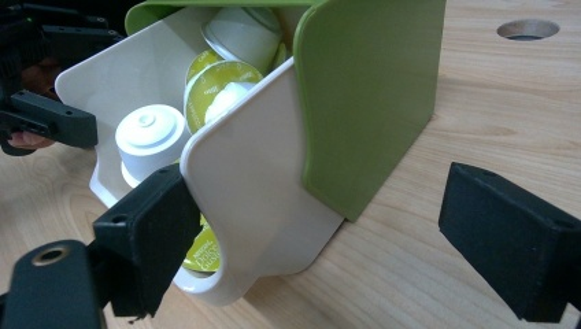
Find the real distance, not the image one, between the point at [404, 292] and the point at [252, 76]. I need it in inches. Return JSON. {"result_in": 5.6}
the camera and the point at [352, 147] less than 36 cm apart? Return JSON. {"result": true}
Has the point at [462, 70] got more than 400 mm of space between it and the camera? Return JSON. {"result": false}
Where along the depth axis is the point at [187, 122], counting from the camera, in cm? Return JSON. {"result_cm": 17.6}
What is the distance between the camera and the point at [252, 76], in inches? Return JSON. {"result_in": 6.9}
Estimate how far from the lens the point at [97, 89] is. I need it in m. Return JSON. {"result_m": 0.175}
